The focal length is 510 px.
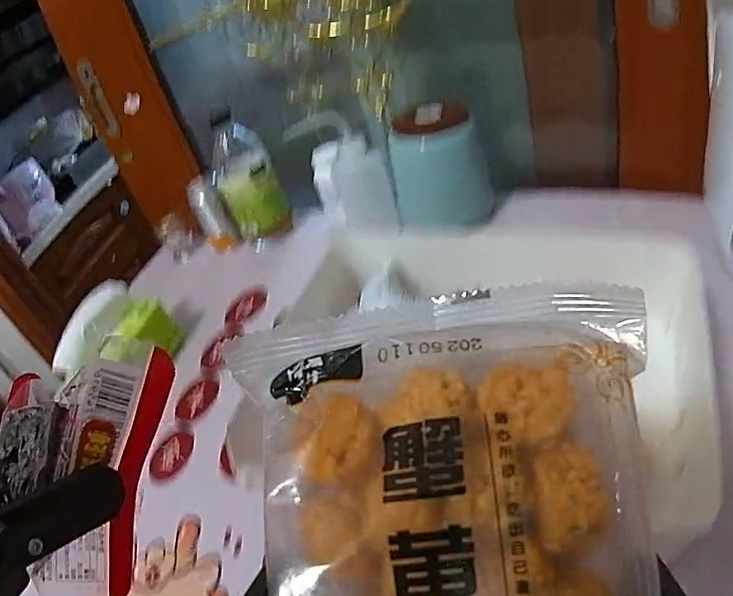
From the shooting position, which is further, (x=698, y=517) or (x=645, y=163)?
(x=645, y=163)

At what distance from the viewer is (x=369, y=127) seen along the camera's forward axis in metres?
0.66

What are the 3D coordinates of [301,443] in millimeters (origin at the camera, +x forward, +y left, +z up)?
(104, 14, -30)

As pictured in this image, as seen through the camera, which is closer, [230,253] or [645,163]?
[645,163]

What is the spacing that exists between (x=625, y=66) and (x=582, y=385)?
54.7 cm

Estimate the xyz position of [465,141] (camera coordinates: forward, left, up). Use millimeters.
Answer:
(521, -98, 172)

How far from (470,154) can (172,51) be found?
46.1 centimetres

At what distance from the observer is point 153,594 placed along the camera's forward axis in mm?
346

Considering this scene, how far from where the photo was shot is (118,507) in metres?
0.13

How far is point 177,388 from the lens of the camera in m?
0.53

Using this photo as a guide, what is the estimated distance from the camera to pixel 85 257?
144.2 cm

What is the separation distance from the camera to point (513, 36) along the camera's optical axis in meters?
0.53

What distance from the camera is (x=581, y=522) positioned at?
7.8 cm

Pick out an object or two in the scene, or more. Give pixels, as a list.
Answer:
- white bin (694,366)

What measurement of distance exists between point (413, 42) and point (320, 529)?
59.9cm

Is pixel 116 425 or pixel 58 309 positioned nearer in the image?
pixel 116 425

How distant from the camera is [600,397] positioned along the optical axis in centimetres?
9.1

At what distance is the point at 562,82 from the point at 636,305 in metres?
0.54
